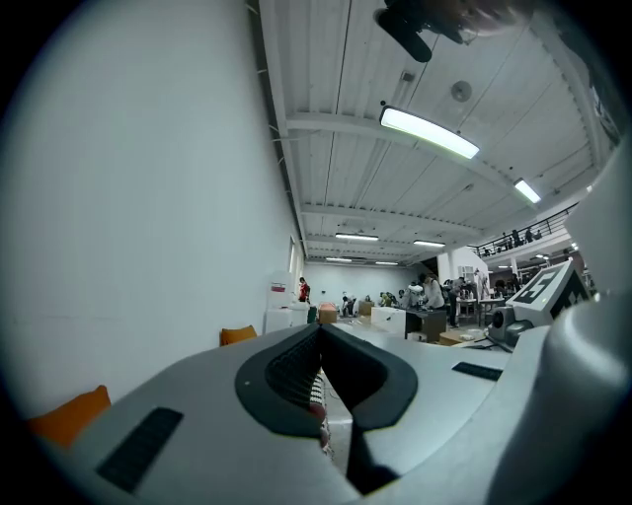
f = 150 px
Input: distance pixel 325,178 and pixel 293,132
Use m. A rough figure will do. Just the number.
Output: 0.9
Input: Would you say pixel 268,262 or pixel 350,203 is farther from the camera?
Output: pixel 350,203
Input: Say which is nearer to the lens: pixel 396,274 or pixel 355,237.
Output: pixel 355,237
